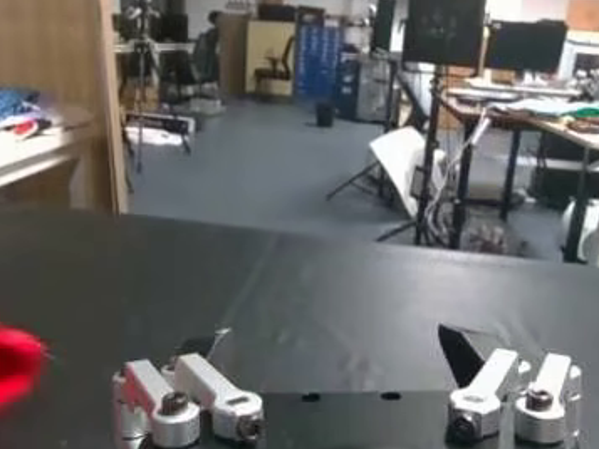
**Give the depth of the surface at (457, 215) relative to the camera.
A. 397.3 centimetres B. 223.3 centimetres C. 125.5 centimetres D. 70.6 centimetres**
B

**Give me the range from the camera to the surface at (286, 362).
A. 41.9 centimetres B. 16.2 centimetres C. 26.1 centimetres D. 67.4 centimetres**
A

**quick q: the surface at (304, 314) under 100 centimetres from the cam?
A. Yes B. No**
A

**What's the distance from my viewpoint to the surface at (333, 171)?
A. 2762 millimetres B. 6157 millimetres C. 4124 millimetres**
C

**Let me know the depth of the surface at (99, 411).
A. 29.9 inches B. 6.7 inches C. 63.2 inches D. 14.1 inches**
D

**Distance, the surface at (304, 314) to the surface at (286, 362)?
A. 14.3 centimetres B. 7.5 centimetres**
B

